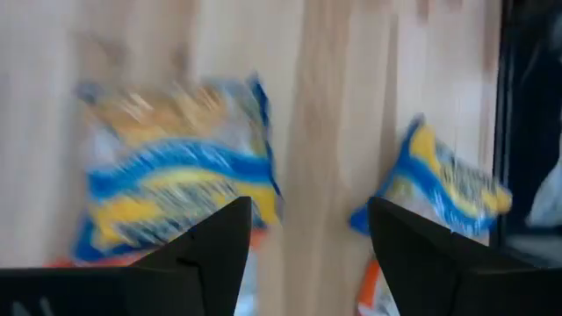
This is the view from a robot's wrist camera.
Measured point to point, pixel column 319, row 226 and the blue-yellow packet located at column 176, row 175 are sixteen centimetres apart.
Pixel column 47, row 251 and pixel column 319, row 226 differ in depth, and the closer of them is pixel column 47, row 251.
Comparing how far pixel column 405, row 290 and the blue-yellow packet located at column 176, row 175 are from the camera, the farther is the blue-yellow packet located at column 176, row 175.
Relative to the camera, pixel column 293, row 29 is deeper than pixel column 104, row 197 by ten centimetres.
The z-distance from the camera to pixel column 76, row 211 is twenty-two centimetres.
